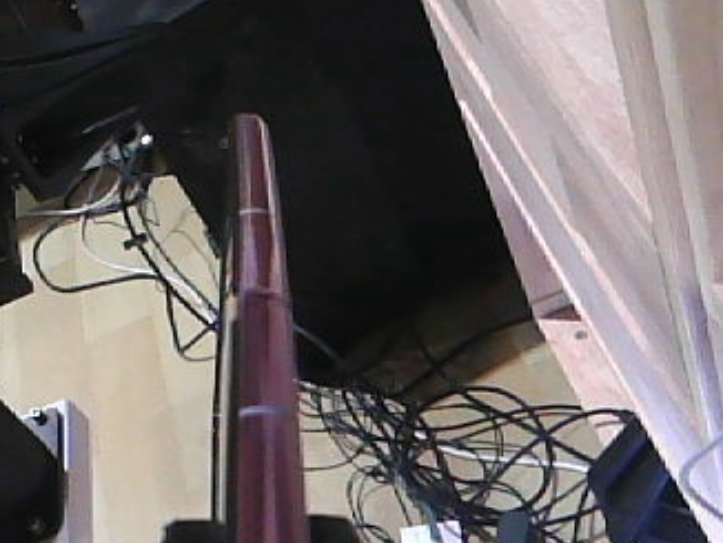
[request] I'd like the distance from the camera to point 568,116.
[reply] Approx. 0.58 meters.
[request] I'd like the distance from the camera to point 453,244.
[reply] Approx. 1.52 meters.
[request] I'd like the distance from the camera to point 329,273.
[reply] Approx. 1.46 meters.
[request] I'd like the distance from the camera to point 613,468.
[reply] Approx. 1.12 meters.
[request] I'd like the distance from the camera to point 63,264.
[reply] Approx. 1.95 meters.
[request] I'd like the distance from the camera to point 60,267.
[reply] Approx. 1.95 meters.
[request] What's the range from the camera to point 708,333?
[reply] Approx. 0.50 meters.
